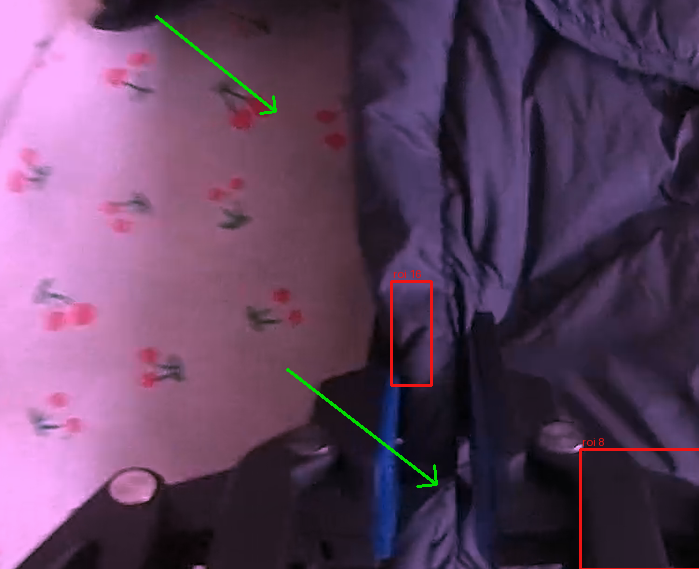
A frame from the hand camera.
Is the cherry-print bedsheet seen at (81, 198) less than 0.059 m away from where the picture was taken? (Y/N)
N

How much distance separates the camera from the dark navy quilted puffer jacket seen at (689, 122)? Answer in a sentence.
It's roughly 0.118 m from the lens.

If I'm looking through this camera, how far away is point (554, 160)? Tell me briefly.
Roughly 0.120 m.

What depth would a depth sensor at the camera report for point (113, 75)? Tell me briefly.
Somewhere near 0.149 m.

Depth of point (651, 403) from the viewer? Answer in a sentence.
It's about 0.109 m away.

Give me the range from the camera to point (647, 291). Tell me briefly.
About 0.113 m from the camera.

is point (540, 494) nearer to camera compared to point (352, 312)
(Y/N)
Y

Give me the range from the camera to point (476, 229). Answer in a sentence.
Its depth is about 0.118 m.

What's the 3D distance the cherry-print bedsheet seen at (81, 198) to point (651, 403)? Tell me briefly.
Estimated: 0.147 m.

